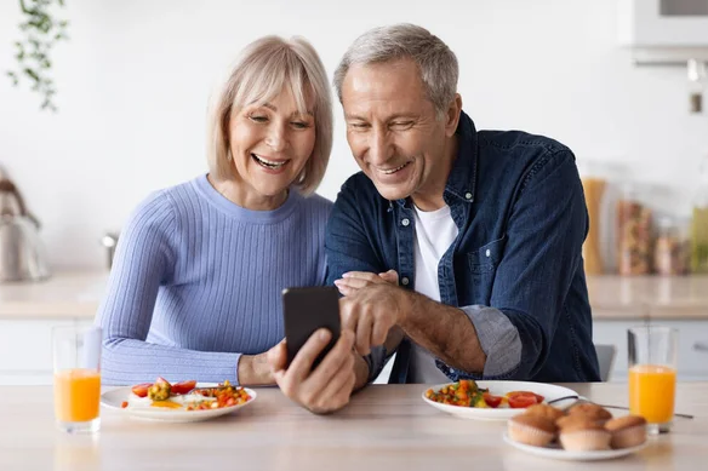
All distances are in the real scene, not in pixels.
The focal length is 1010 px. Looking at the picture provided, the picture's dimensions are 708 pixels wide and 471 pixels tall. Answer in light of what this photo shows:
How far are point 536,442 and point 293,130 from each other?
961 mm

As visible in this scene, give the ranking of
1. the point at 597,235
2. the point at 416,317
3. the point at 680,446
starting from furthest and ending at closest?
the point at 597,235
the point at 416,317
the point at 680,446

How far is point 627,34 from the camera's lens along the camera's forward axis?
10.4ft

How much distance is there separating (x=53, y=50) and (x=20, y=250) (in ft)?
2.24

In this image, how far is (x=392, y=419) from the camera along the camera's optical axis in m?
1.52

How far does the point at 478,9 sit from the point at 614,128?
2.00 feet

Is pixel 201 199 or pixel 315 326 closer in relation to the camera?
pixel 315 326

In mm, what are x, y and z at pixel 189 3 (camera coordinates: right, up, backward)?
(-543, 770, -3333)

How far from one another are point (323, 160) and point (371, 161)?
0.84ft

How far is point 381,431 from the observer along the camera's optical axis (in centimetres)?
145

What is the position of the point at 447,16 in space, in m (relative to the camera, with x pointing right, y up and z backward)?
(0.31, 0.72, -3.33)

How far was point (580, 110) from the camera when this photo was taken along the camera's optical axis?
133 inches

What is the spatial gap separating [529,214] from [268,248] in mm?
570

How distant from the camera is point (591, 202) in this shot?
3310 mm

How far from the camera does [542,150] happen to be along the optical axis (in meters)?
1.98

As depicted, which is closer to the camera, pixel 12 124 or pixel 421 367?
pixel 421 367

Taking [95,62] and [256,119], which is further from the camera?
[95,62]

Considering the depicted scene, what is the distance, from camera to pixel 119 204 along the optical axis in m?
3.40

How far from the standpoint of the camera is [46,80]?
10.8 ft

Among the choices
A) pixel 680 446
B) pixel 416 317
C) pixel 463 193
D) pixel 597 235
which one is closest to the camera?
pixel 680 446

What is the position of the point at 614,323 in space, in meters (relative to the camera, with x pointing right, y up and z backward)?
(0.73, -0.25, -2.83)

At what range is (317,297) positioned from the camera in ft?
4.76

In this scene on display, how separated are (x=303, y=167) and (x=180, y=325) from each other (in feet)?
1.40
